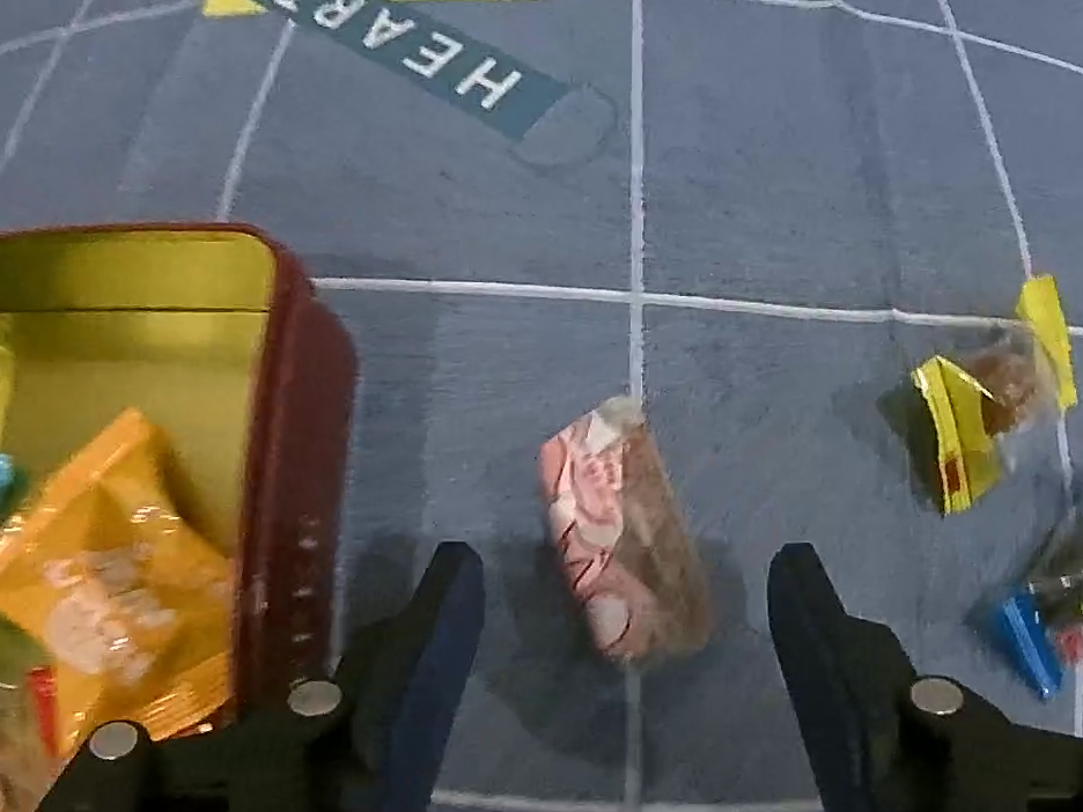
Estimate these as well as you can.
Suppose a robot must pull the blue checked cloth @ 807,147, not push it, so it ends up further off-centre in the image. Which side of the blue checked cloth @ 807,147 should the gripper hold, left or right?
right

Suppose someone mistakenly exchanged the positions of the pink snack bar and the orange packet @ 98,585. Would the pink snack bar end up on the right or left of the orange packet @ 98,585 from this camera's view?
left

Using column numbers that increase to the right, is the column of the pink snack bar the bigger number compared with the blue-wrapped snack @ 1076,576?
no

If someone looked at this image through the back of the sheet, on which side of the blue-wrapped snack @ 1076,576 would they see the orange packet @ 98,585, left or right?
right

